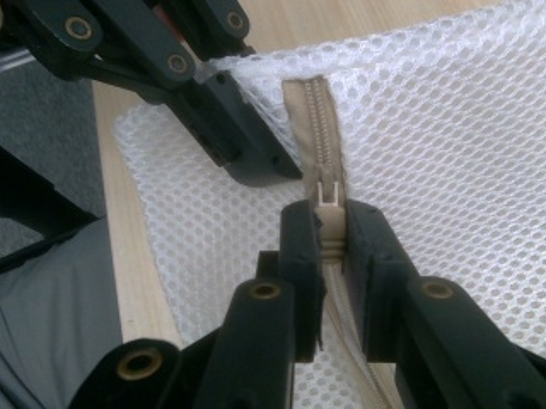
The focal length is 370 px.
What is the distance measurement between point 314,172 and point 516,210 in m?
0.081

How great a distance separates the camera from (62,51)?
92 millimetres

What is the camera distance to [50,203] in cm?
34.9

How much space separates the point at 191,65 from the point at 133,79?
1.6cm

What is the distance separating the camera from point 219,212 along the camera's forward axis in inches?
5.53

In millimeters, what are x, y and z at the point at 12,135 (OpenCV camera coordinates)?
(-629, -168, 925)

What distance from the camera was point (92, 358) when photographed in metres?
0.214

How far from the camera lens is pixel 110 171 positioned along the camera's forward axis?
0.178 metres

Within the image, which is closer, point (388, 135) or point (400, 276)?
point (400, 276)

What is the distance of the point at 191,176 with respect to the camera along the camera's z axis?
143 mm

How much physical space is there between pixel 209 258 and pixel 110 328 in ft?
0.385

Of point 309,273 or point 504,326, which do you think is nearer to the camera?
point 309,273

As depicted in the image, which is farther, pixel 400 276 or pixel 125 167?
pixel 125 167

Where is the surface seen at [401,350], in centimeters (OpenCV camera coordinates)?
(2.5, 2.9, 7.1)

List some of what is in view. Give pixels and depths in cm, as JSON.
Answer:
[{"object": "beige zipper", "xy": [319, 120], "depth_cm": 10.1}]

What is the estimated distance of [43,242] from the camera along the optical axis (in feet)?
1.091

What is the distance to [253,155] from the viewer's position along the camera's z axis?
4.55 inches

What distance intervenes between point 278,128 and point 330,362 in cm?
6.7
